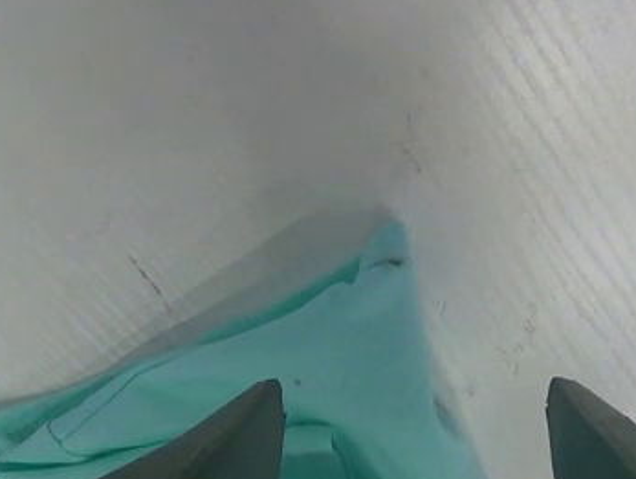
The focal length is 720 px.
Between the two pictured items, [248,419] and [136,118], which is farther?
[136,118]

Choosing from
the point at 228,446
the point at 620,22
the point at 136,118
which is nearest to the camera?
the point at 228,446

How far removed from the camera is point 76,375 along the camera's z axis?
23.5 cm

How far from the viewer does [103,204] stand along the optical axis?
0.704 feet

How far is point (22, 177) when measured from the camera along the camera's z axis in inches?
8.42

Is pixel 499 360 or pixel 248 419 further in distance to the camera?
pixel 499 360

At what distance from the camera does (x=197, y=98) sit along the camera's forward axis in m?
0.202

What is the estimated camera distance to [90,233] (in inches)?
8.58

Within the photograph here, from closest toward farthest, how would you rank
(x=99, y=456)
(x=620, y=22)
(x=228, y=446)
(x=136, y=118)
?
(x=228, y=446)
(x=620, y=22)
(x=136, y=118)
(x=99, y=456)

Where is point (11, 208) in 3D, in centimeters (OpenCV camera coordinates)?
(-8.6, -0.8, 21.7)

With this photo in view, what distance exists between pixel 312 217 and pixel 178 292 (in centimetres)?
4.7

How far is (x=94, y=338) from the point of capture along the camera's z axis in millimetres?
230

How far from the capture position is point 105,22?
198 millimetres

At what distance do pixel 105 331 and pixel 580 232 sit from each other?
0.147 meters

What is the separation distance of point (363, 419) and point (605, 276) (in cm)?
8.5

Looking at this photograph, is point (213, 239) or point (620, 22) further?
point (213, 239)

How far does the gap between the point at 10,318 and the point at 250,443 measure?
0.452 feet

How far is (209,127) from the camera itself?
0.204m

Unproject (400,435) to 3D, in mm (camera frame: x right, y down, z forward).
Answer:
(24, 57, 201)

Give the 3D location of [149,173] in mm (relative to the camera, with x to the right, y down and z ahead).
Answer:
(-46, -18, 210)

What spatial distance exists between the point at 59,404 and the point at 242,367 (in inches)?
2.80

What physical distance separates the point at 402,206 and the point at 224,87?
5.8 centimetres

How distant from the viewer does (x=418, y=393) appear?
7.82 inches
